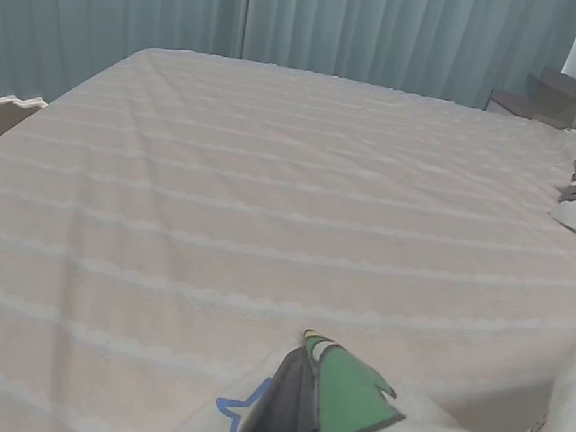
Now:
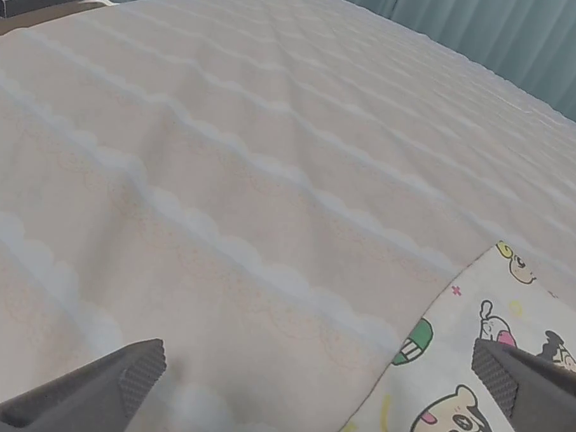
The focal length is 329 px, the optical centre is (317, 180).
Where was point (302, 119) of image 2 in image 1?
[159, 188]
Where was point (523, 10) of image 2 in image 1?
[354, 11]
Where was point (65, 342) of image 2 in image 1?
[65, 339]
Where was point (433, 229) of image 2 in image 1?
[247, 232]
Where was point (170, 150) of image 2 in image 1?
[85, 235]
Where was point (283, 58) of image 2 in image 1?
[143, 142]
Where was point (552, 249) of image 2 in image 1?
[348, 217]
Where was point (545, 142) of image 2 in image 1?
[371, 128]
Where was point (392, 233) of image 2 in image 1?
[218, 242]
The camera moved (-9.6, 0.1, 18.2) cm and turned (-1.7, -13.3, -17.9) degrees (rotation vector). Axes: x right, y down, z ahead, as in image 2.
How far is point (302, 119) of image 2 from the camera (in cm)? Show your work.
Match in image 1: (159, 188)
Lens distortion: too large to triangulate
Estimated depth ≈ 30.4 cm
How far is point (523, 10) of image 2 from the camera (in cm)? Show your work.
Match in image 1: (354, 11)
Lens distortion: too large to triangulate
Estimated depth ≈ 101.2 cm
